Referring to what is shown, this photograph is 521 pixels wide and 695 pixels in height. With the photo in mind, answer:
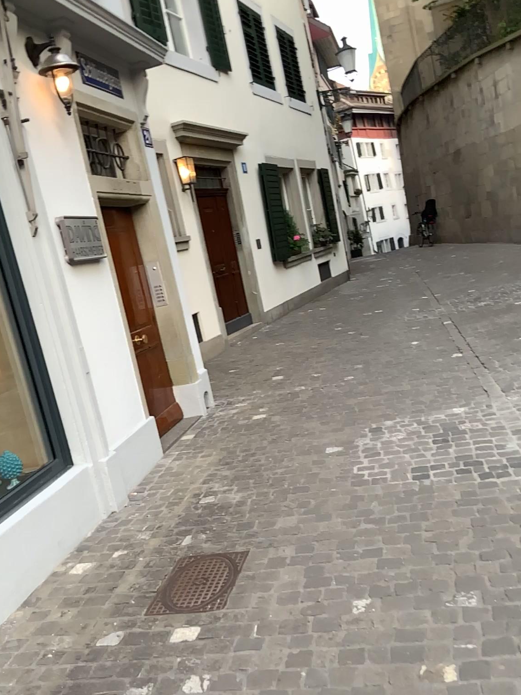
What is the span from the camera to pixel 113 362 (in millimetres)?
4757

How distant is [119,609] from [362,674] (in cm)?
119

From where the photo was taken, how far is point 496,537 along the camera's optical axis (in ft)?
10.1

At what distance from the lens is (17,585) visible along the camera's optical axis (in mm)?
3310

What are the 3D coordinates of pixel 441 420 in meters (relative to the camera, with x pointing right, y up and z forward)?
(1.19, -0.48, 4.78)

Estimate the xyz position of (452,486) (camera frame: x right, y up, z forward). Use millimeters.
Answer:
(977, -708, 3713)

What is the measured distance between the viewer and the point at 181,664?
2550 millimetres

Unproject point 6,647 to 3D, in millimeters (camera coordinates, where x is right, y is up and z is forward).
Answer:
(-1038, -1225, 2909)

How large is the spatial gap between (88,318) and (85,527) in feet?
4.27

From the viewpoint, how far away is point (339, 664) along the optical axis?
2.39 meters

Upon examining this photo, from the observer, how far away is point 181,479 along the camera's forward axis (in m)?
4.64

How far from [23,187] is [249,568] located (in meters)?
2.46

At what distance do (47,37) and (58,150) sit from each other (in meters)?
0.78

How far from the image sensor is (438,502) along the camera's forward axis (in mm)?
3536

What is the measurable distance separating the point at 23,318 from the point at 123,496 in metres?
1.24

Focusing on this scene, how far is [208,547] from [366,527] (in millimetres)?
772

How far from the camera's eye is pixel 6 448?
4.23m

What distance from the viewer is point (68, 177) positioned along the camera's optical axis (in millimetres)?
4520
